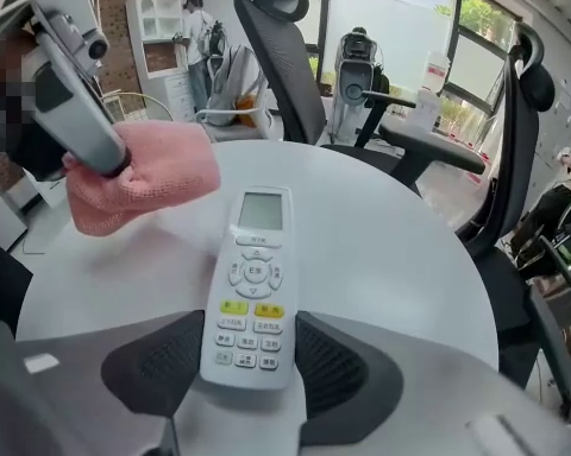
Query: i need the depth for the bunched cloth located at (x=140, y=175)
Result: roughly 0.083 meters
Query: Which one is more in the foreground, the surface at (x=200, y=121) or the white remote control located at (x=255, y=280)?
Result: the white remote control located at (x=255, y=280)
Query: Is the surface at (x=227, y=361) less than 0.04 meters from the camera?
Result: no
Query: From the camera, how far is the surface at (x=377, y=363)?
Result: roughly 0.047 meters
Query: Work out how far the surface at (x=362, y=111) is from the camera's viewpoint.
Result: roughly 1.741 meters
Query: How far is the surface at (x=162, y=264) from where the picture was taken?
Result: roughly 0.129 meters
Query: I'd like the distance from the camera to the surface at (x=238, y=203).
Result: roughly 0.128 meters
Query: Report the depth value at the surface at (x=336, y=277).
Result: roughly 0.143 meters
